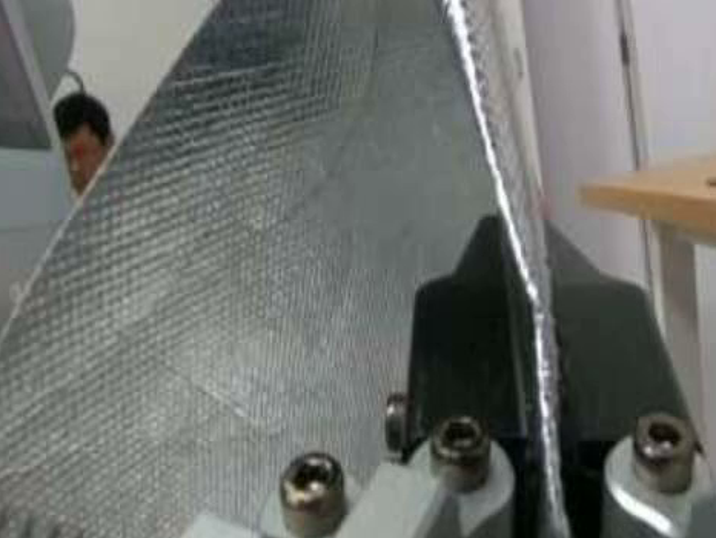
Prompt: Given the point at [159, 46] and the point at [298, 166], return the one farther from the camera.
a. the point at [159, 46] b. the point at [298, 166]
Response: a. the point at [159, 46]

Prompt: Please tell me the depth of the point at [237, 302] as seen from the camera.
a. 1395 mm b. 684 mm c. 336 mm d. 165 mm
Response: d. 165 mm

Prompt: Checking: how far is the point at [139, 491] from my camera right now?
a. 44 mm b. 84 mm c. 163 mm d. 314 mm
Response: c. 163 mm

Prompt: How much distance separates the camera from the point at [226, 375]?
a. 167 mm b. 249 mm
Response: a. 167 mm

Prompt: What's the depth of the point at [237, 40] in this frame?
a. 226 mm b. 151 mm c. 101 mm d. 339 mm
Response: b. 151 mm

Prompt: Range to the point at [627, 474]?
a. 10 mm b. 21 mm c. 43 mm d. 89 mm
Response: d. 89 mm

Prompt: How distant is the point at [627, 474] from the point at [237, 40]?
a. 442 mm b. 99 mm c. 47 mm d. 209 mm
Response: b. 99 mm

